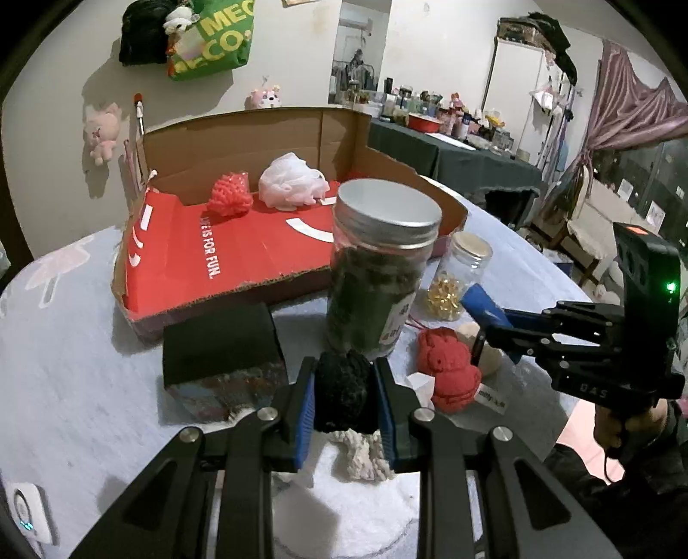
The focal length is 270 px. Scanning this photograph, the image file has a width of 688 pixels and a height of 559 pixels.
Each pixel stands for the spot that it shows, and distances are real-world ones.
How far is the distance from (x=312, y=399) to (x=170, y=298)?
0.182 metres

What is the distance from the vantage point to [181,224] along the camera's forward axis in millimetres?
300

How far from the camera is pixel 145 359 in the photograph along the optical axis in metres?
0.171

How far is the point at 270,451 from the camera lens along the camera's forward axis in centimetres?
6.5

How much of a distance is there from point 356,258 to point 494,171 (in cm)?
126.1

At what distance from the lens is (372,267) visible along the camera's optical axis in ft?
0.431

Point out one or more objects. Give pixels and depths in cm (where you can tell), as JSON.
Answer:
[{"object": "black box", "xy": [224, 353], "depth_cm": 12.4}, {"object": "white mesh pouf", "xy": [293, 185]}, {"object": "black fuzzy ball", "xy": [342, 394], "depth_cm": 10.2}, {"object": "open cardboard box", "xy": [241, 258], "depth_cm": 26.6}, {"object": "red knitted toy", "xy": [449, 370], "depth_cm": 17.4}, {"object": "blue sponge", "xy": [484, 303], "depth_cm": 17.8}]

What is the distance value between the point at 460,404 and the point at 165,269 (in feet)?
0.942

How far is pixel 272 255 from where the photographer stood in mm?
274

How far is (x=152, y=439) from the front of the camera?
0.424 ft

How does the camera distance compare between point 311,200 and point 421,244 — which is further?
point 311,200

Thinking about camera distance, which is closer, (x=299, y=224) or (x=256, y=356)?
(x=256, y=356)

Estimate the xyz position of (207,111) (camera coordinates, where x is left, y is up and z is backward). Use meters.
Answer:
(0.600, 0.814, -0.820)

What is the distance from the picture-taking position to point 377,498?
0.428 feet

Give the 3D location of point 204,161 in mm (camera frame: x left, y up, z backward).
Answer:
(209, 203, -313)

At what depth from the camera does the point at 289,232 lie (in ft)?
1.014

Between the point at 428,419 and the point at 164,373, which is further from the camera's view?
the point at 164,373

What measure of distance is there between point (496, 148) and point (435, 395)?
58.26 inches
